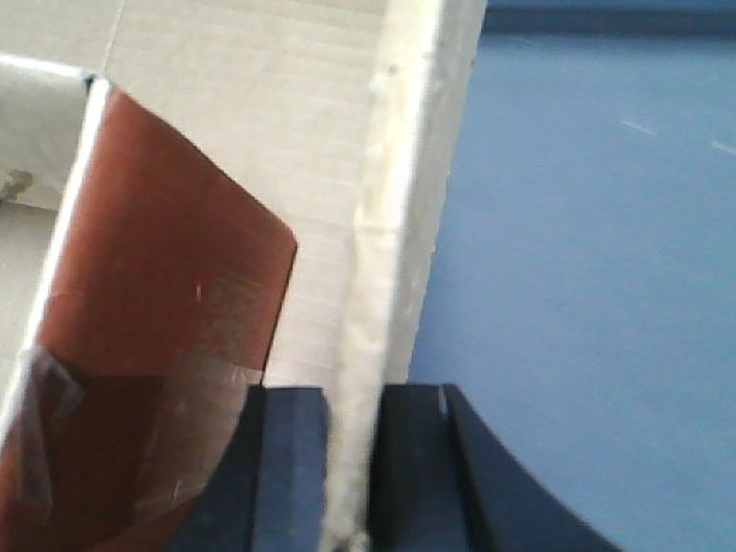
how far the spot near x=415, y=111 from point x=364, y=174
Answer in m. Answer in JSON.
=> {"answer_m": 0.01}
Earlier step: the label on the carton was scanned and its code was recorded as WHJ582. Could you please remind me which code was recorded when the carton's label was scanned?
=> The code recorded from the carton's label was WHJ582.
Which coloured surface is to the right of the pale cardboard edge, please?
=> A blue surface
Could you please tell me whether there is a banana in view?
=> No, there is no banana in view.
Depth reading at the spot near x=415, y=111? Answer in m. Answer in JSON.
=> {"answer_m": 0.10}
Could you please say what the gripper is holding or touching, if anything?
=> The gripper's dark fingers are on either side of a pale cardboard edge and appear to be gripping it.
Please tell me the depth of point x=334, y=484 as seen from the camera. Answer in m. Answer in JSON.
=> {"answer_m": 0.09}
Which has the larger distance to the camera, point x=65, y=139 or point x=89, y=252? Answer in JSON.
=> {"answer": "point x=65, y=139"}
